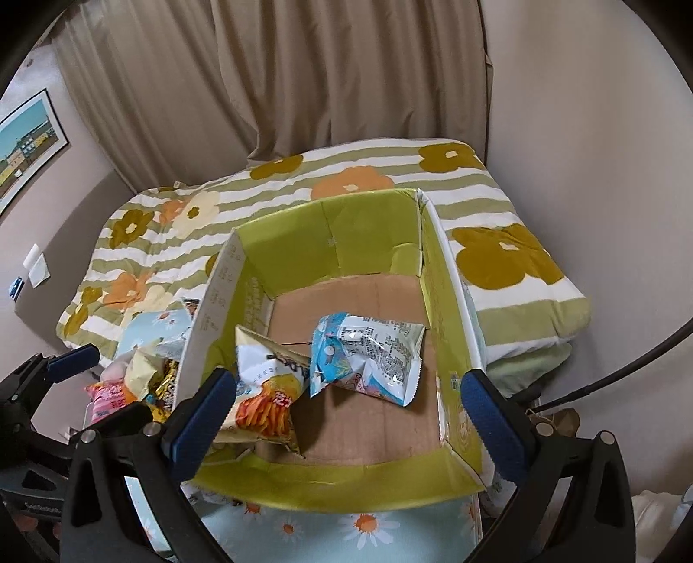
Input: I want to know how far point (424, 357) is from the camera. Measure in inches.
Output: roughly 12 inches
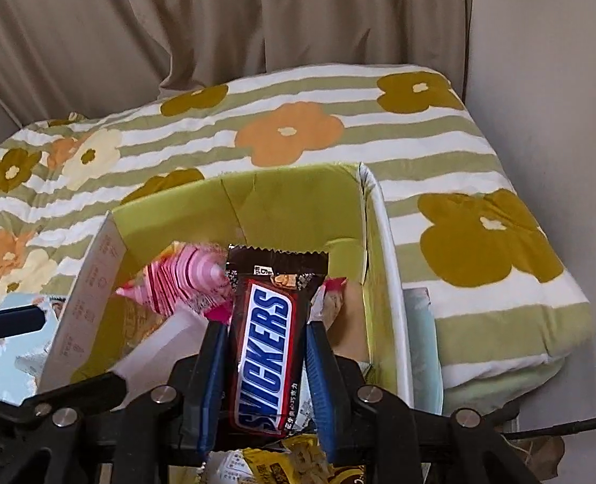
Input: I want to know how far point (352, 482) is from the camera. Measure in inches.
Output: roughly 5 inches
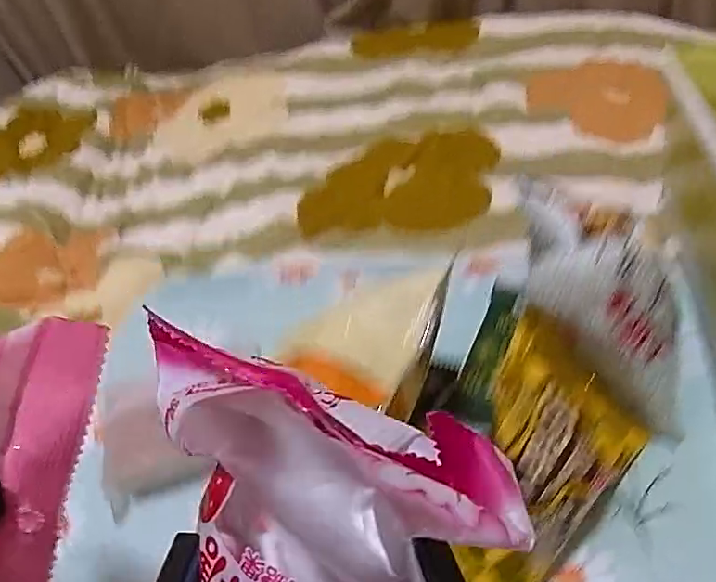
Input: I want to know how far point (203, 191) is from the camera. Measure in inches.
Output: roughly 35 inches
